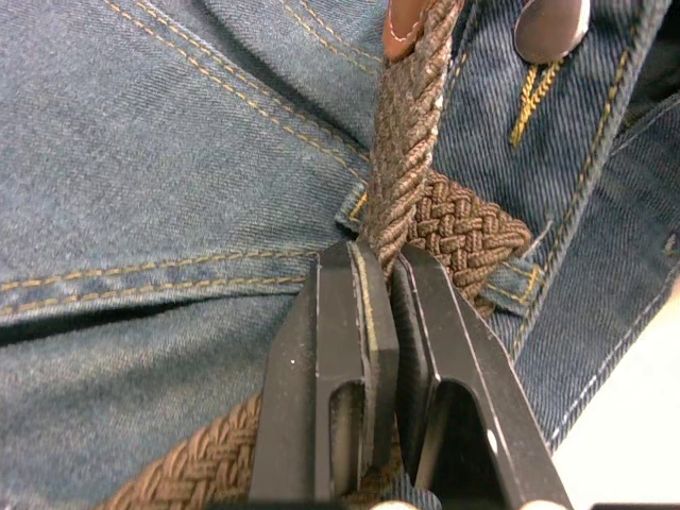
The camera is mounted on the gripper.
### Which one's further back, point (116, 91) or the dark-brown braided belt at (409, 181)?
point (116, 91)

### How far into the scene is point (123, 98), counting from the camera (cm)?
Estimated at 11.0 cm.

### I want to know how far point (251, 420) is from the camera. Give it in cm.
It's 7.4 cm away.

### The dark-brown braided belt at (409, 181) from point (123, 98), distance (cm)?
Just about 8.3 cm.

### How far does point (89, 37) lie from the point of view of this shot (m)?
Looks like 0.116 m.

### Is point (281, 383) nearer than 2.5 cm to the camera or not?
No.

